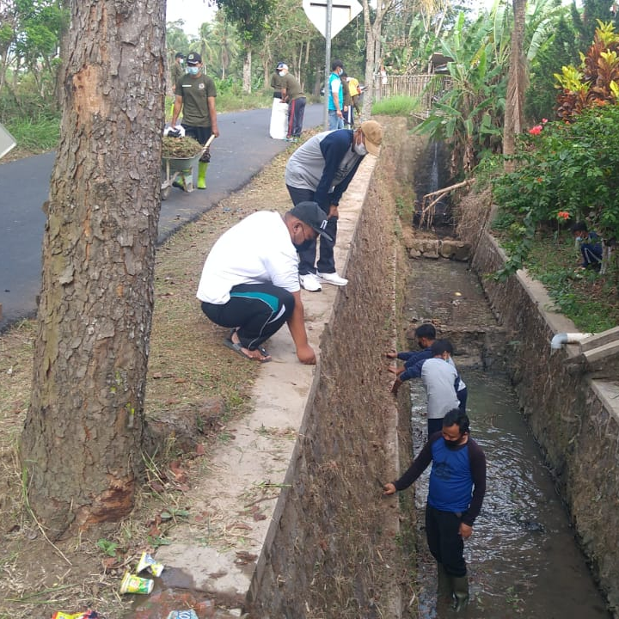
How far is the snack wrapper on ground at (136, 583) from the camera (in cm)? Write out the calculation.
Opposite edges: (120, 583), (154, 583)
Real size ≈ 13.0 cm
Size in the image = 154 - 120 = 34 px
Focal length ≈ 780 px
Distance = focal length * real size / size in the image = 780 * 13.0 / 34 = 298.2 cm
